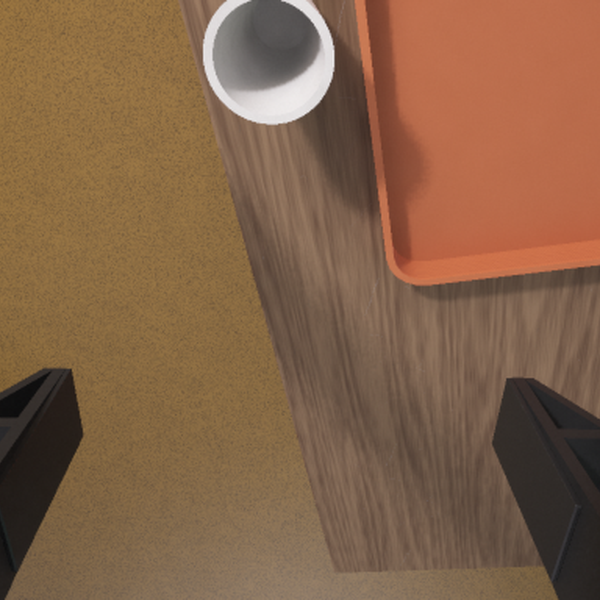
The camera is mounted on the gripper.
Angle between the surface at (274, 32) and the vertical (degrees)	90
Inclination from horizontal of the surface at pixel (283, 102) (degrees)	83
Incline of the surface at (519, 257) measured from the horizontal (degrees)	88
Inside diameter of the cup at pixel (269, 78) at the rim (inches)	2
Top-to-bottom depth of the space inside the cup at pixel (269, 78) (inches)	3
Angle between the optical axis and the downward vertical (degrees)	38
